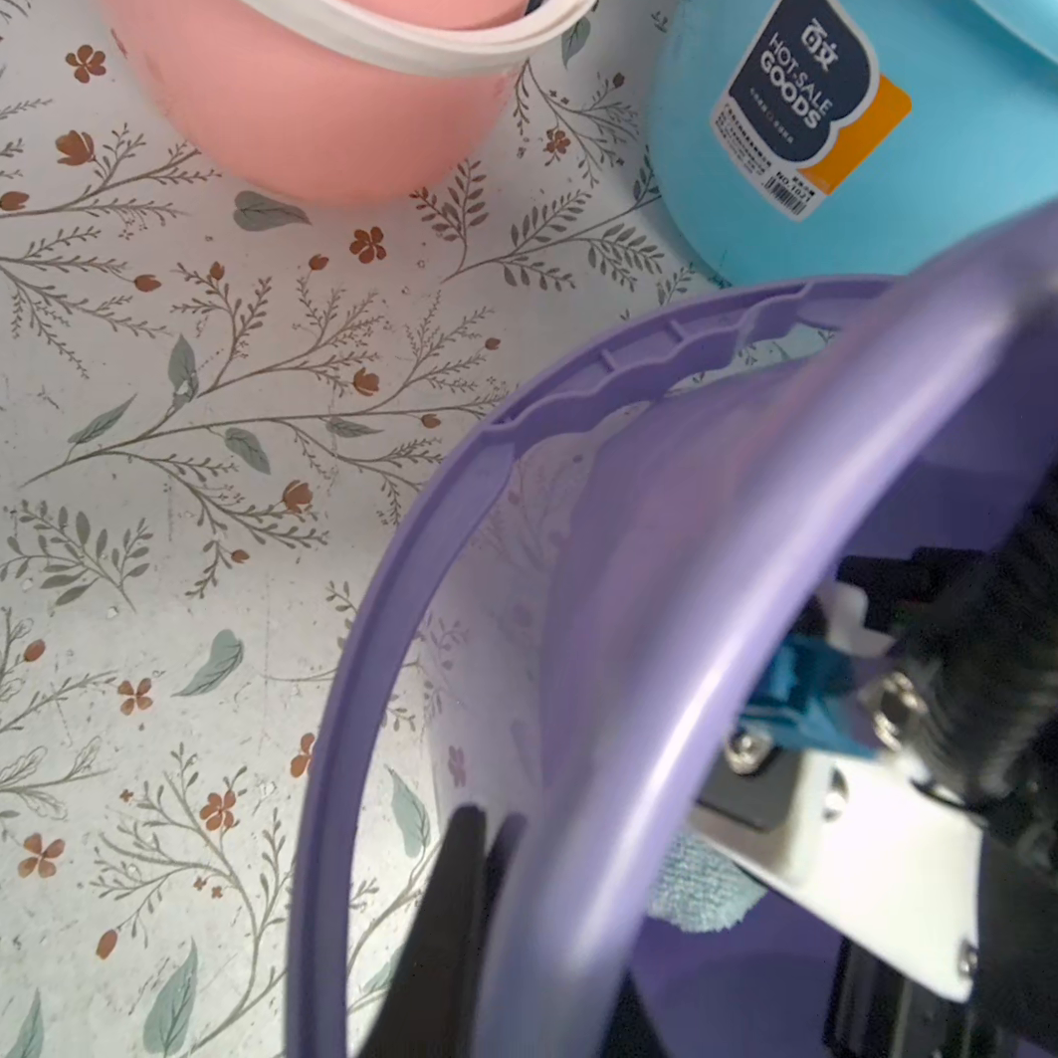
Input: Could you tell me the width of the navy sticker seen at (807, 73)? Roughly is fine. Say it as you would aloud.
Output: forty-four millimetres
